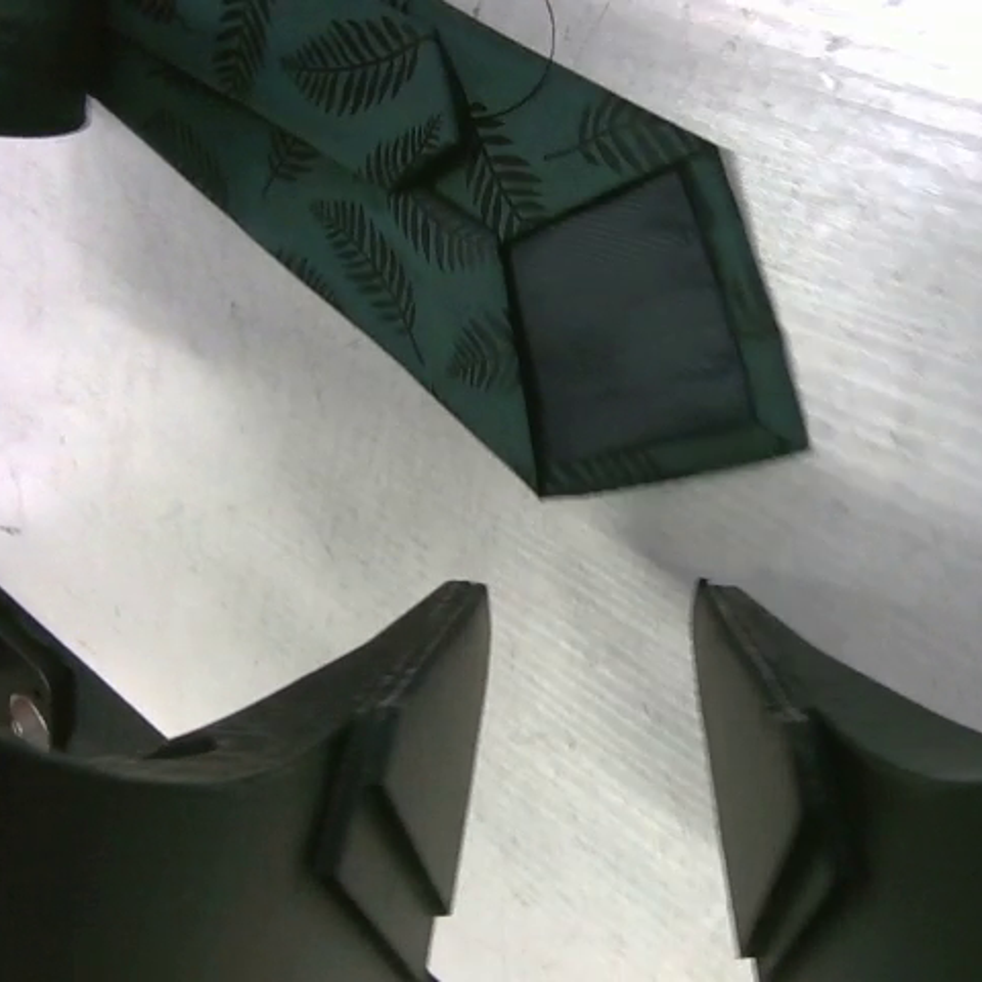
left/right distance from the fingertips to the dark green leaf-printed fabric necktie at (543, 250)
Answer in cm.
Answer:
0.7 cm left.
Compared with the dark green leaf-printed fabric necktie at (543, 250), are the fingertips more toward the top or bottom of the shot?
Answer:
Bottom.
